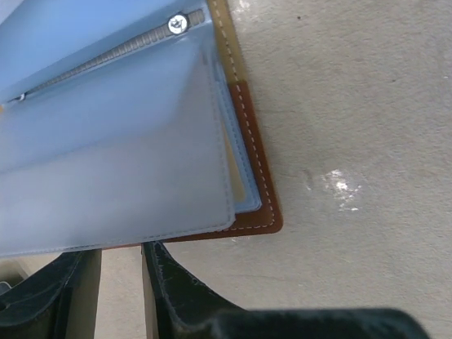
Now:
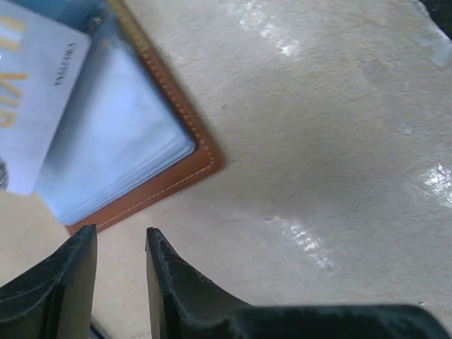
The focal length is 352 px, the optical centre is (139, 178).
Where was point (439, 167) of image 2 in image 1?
out of view
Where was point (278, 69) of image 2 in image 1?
[384, 157]
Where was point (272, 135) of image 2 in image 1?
[344, 215]
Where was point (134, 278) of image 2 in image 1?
[121, 297]
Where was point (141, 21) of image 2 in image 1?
[241, 44]
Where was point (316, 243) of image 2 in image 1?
hidden
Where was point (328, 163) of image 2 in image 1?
[388, 257]
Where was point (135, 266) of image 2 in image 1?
[127, 287]
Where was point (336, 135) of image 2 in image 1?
[411, 236]
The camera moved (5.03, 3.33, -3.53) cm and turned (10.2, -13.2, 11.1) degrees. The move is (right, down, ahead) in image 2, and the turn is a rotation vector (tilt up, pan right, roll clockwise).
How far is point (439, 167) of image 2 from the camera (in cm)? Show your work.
In image 1: out of view, so can't triangulate
Estimated depth ≈ 11.5 cm
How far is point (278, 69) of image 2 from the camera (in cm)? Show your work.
In image 1: (384, 157)
Lens distortion: small
Corrected for the turn = (384, 157) rotated by (-10.2, 13.2, -11.1) degrees = (522, 156)
Shift in x = 522 - 278 = 244 px
Pixels from centre = 522 - 139 = 383 px
Depth = (focal length × move right - pixels from centre × move ahead) / shift = (352 × 5.03 - 383 × (-3.53)) / 244 = (1770.56 - (-1351.99)) / 244 = 3122.55 / 244 = 12.8 cm
